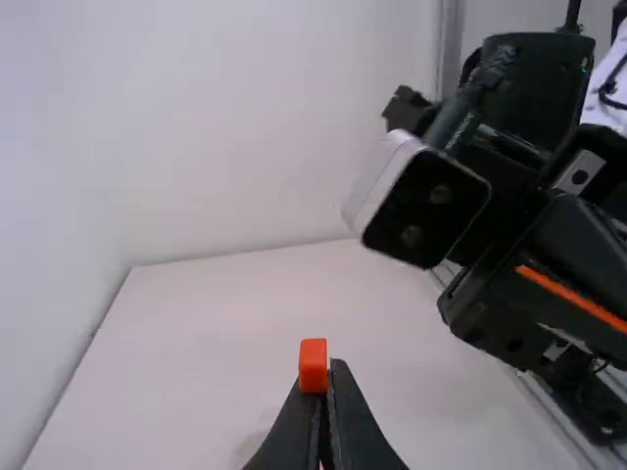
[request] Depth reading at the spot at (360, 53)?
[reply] 817 mm
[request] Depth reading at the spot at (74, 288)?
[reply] 685 mm
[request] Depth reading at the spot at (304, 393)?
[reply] 74 mm
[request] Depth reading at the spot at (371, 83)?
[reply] 846 mm
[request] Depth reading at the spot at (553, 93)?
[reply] 201 mm
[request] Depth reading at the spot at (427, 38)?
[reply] 825 mm
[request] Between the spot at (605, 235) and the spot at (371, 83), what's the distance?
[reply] 803 mm
